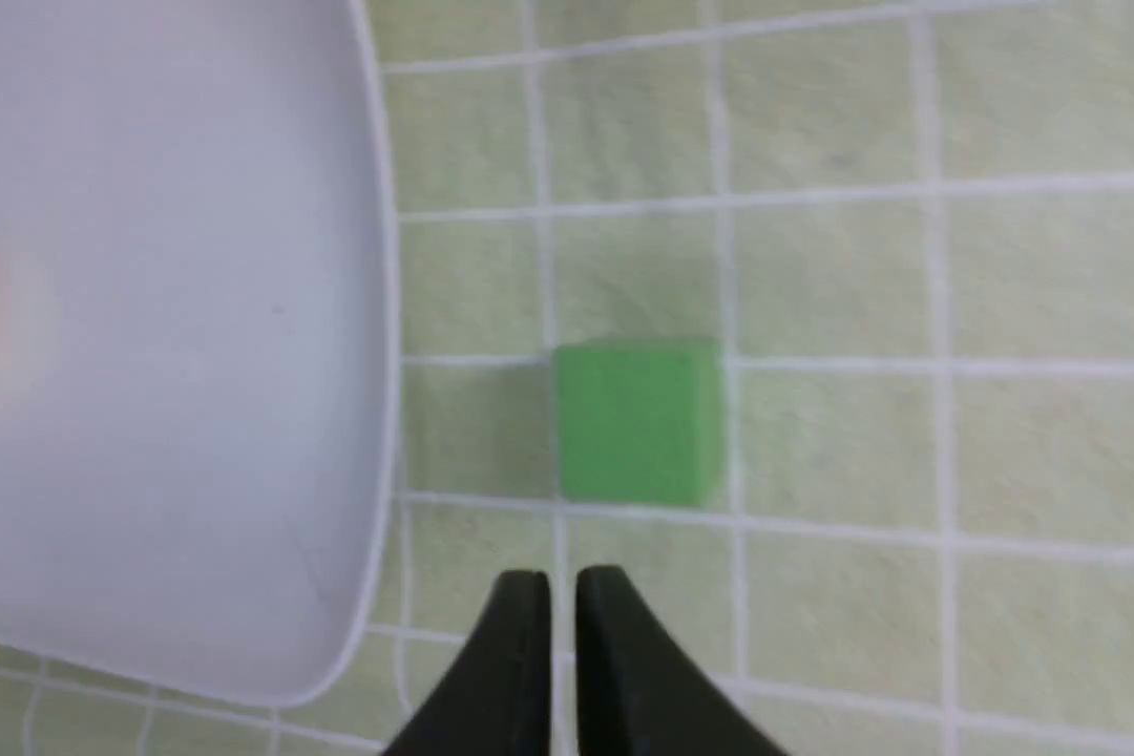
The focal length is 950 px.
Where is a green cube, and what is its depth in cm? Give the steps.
Location: (636, 386)
Opposite edges: (557, 424), (721, 422)
Size in the image = sqrt((721 - 557)^2 + (424 - 422)^2) = 164 px
Physical size: about 4.0 cm
Distance = focal length * physical size / size in the image = 950 * 4.0 / 164 = 23.2 cm
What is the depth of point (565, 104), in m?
0.258
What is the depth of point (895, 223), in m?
0.230
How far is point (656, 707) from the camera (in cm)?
8.3
